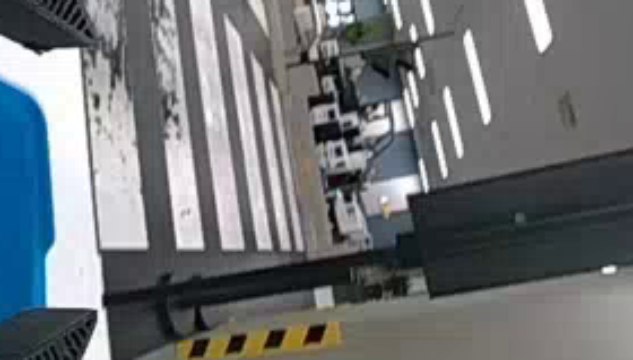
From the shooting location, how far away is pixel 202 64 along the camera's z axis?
3.55 meters

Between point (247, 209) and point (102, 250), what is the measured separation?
223.1 centimetres

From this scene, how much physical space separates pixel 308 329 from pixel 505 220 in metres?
1.11

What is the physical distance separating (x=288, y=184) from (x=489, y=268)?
4790mm

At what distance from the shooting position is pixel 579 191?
1.53 metres

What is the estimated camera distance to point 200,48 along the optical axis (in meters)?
3.59

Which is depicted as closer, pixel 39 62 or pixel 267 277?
pixel 39 62

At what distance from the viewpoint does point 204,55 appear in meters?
3.69

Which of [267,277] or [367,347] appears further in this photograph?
[367,347]

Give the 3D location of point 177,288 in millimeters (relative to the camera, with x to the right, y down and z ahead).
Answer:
(-459, 358, 1587)

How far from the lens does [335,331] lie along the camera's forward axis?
223.1 cm

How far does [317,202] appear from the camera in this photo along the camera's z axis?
744.9 cm

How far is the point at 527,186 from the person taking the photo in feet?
5.17

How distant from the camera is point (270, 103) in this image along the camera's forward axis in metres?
5.98

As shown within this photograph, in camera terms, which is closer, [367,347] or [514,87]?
[367,347]

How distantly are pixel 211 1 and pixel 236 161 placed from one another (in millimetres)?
1437

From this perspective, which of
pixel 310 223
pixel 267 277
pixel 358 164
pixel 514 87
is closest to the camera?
pixel 267 277

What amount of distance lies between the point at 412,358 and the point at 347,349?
0.28 m

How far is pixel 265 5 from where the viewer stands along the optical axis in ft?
22.89

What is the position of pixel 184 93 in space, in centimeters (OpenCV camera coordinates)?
(-85.1, -55.2, 308.3)

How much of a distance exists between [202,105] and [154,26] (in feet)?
2.42

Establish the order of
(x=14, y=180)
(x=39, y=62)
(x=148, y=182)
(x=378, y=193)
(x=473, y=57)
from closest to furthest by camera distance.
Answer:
(x=14, y=180) < (x=39, y=62) < (x=148, y=182) < (x=473, y=57) < (x=378, y=193)

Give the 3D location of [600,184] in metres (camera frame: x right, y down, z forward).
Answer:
(0.837, 0.013, 1.530)
